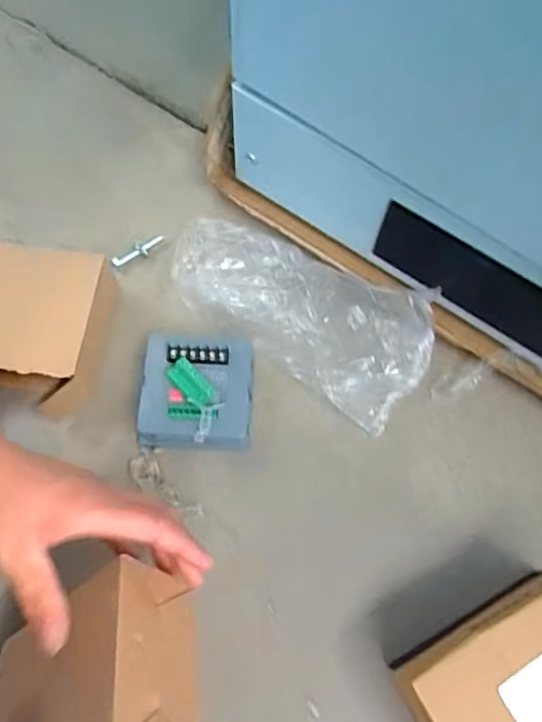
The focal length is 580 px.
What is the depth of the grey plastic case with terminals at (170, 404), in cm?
50.8
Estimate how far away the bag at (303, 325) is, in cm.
54.6
